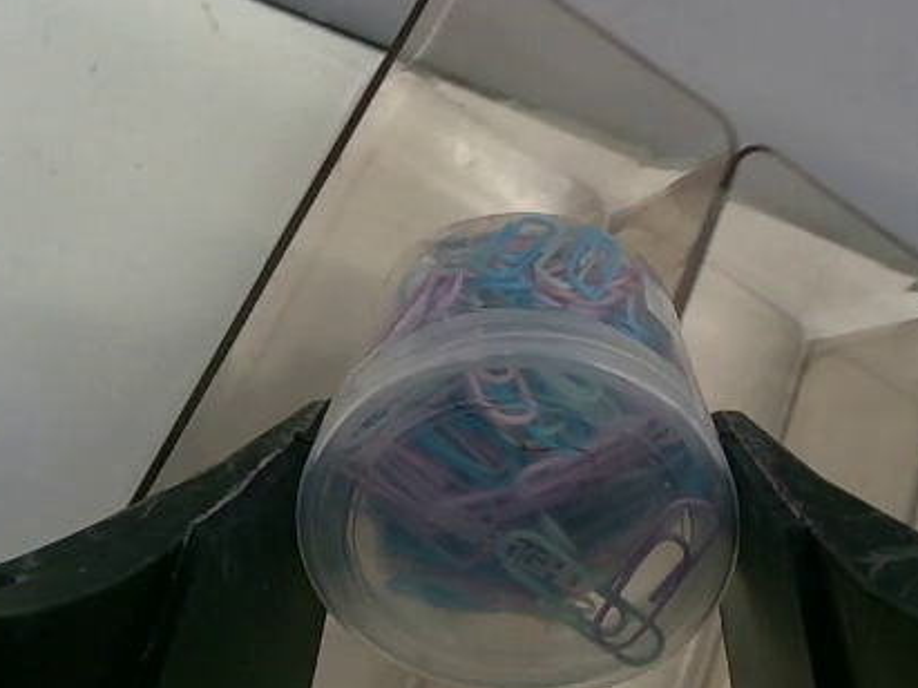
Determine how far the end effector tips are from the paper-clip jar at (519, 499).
About 34 mm from the paper-clip jar at (519, 499).
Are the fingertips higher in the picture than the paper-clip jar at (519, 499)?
Yes.
